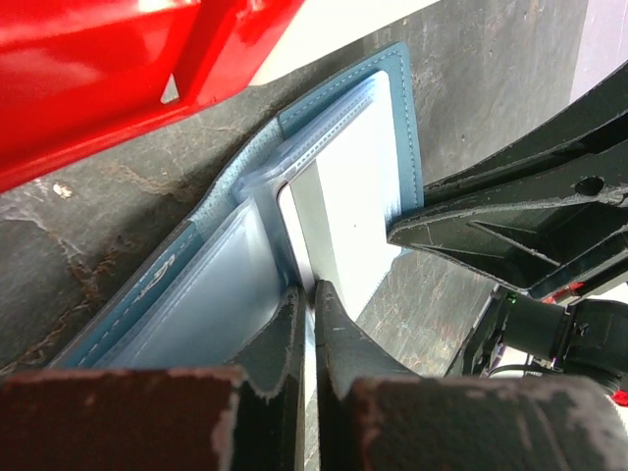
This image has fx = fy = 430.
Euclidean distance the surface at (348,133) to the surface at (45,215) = 0.092 meters
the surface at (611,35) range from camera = 0.525 meters
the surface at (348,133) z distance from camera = 0.142 meters
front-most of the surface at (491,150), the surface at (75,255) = The surface at (75,255)
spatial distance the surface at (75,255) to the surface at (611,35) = 0.660 meters
